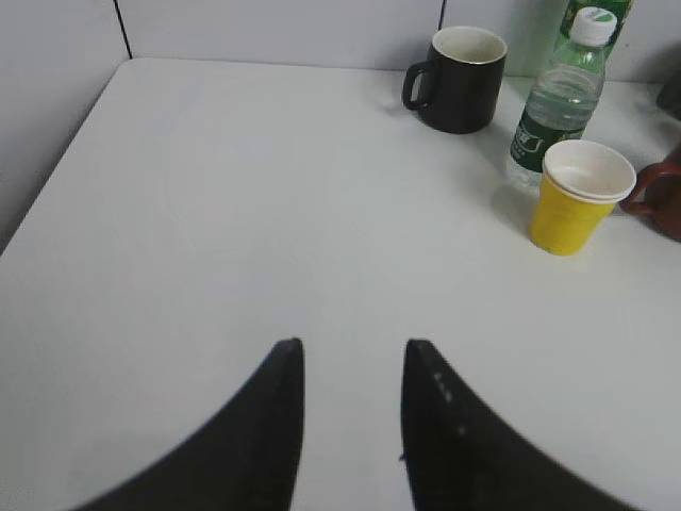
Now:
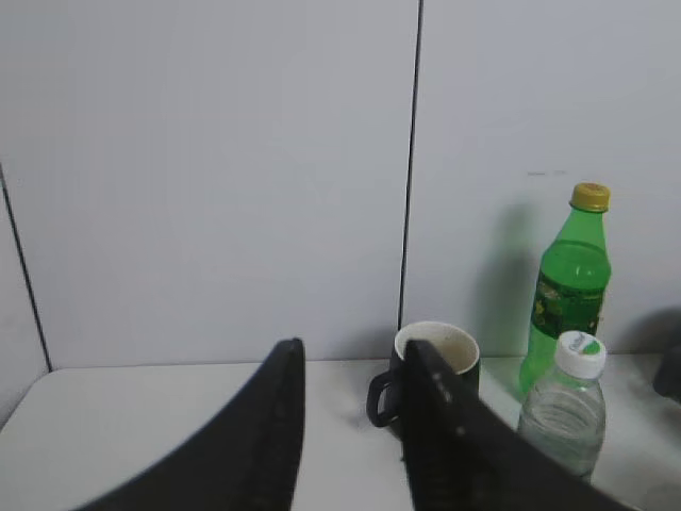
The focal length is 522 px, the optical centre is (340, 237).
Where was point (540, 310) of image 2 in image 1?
[569, 16]
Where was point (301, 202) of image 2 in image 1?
out of view
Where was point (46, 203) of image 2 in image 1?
out of view
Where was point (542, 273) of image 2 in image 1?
out of view
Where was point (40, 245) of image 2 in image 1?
out of view
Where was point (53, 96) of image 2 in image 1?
out of view
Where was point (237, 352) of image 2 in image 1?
[289, 56]
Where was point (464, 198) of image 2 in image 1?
out of view
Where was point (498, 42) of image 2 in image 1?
out of view
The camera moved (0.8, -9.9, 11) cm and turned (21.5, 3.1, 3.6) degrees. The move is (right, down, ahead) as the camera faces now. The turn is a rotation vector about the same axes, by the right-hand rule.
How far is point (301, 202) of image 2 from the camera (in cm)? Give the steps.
In image 1: out of view, so can't triangulate
Depth by eye: about 53.4 cm
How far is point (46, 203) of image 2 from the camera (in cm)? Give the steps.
In image 1: out of view, so can't triangulate
Depth by eye: about 51.9 cm
